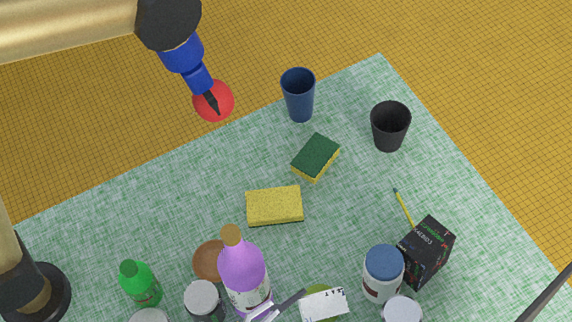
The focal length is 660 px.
Quick one: depth of the jar at pixel (x=204, y=304)? (in meters) No need to be exact. Format: JSON
Answer: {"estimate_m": 1.1}
what depth is the cup at pixel (x=298, y=85) at
(in meters) No need to be exact. Format: JSON
Answer: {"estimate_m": 1.4}
What is the depth value of the sponge at pixel (x=274, y=206)? (in meters) No need to be exact. Format: JSON
Answer: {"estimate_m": 1.3}
Camera-to-box at pixel (x=424, y=252) range? (in meters) No need to be exact. Format: JSON
Answer: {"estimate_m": 1.1}
i need the depth for the spot at pixel (x=197, y=226)
(in meters) No need to be exact. Format: JSON
Answer: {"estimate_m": 1.3}
What is the distance between the camera and the spot at pixel (x=207, y=313)? (in meters) No need to be exact. Format: JSON
Answer: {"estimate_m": 1.1}
what is distance between the cup at pixel (x=298, y=85) and the sponge at pixel (x=274, y=206)
(in meters) No need to be exact. Format: JSON
Answer: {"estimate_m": 0.3}
The spot at pixel (x=481, y=161) vs the spot at pixel (x=440, y=177): is the first one nearer the camera? Format: JSON
Answer: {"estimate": false}
